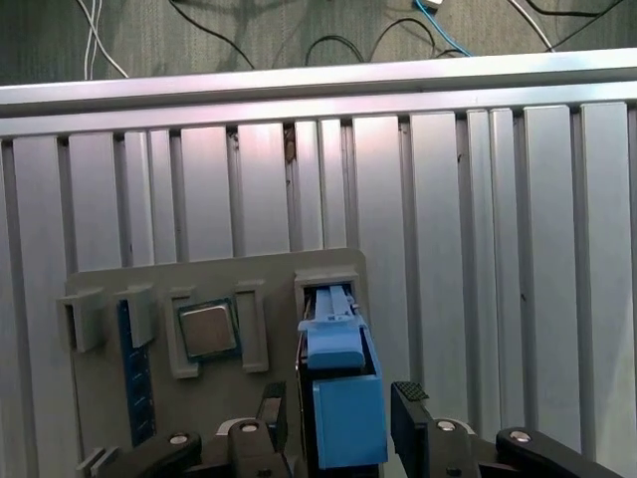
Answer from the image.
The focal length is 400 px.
What's the range from the camera to the point at (343,394), in millimetres? 116
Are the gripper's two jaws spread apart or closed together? The two jaws are spread apart.
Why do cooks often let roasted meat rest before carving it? Resting helps the meat hold on to its juices when it is cut.
I'd like the distance from the camera to the small square chip at (207,330). (in millimetres) 256
what is distance between the point at (343,394) and the point at (136,384)
(in millimetres) 190
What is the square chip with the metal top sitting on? It is sitting on the grey holder, between two raised grey brackets.
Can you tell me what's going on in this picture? A robot gripper with black jaws is over a grey holder containing a square chip, a dark blue stick and a bright blue and black part, all on a ridged metal surface with cables on the floor beyond.
